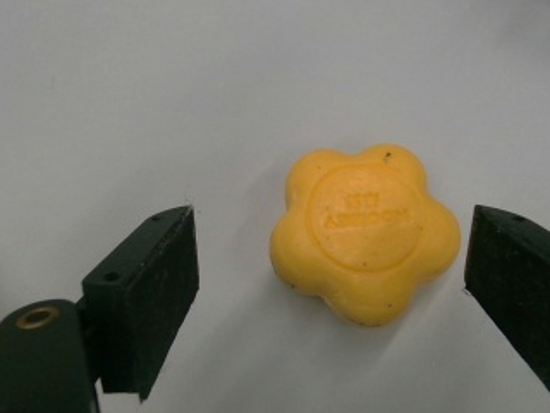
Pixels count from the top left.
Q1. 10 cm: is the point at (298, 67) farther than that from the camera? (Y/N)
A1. Y

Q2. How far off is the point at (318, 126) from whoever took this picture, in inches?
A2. 6.9

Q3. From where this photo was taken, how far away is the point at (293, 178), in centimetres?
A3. 13.2

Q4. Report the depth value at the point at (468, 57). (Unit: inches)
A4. 7.3

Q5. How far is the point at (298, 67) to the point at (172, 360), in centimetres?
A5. 14.7

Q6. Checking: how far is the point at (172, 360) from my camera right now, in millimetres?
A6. 142

